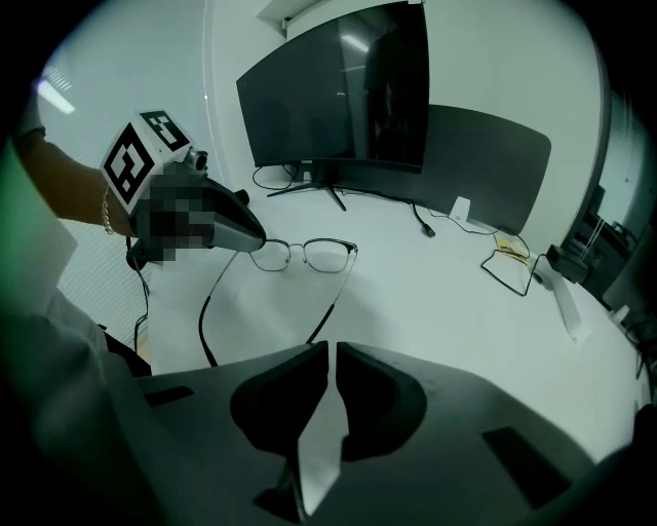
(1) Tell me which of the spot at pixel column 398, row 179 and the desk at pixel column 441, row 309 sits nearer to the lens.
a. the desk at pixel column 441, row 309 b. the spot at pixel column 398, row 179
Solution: a
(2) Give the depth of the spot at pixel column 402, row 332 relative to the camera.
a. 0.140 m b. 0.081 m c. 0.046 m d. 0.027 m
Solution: a
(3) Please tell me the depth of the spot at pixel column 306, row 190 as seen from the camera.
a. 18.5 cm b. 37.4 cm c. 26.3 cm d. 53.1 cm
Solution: d
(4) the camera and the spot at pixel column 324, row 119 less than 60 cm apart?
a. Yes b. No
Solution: a
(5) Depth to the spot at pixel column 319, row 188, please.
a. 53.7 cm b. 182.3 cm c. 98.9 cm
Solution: a
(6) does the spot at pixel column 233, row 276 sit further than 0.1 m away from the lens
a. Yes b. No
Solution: a
